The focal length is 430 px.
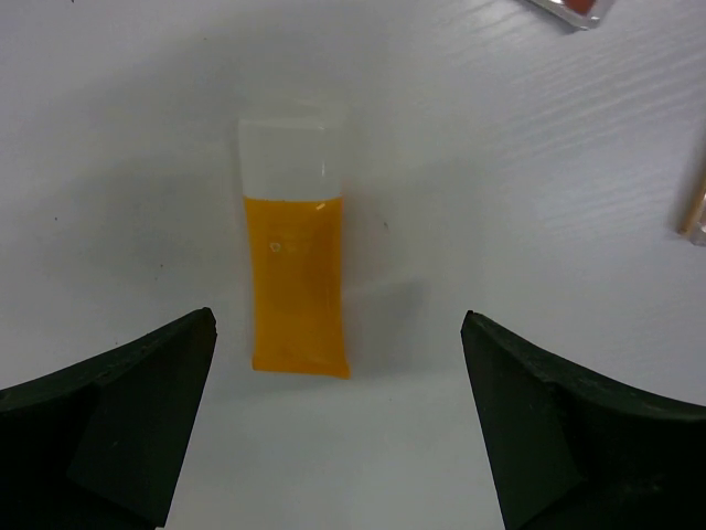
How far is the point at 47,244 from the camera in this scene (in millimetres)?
191

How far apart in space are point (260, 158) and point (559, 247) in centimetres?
12.3

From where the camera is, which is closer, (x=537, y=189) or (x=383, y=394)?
(x=537, y=189)

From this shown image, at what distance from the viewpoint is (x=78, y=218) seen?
0.184 m

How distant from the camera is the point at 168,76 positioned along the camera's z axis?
155mm

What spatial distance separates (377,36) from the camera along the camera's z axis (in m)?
0.144

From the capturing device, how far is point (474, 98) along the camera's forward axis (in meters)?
0.150

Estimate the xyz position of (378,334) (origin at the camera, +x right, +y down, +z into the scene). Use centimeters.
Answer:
(1.0, 3.1, 19.8)

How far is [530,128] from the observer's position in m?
0.153

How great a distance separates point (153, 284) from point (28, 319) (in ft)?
0.244

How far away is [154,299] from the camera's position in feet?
0.655

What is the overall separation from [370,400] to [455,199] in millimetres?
110

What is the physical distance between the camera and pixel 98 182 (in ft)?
0.577

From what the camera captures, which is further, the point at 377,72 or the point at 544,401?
the point at 377,72

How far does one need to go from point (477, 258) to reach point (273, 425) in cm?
13.9

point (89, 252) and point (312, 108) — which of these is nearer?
point (312, 108)

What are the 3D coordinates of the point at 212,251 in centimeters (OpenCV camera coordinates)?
(-6.2, -0.6, 18.5)
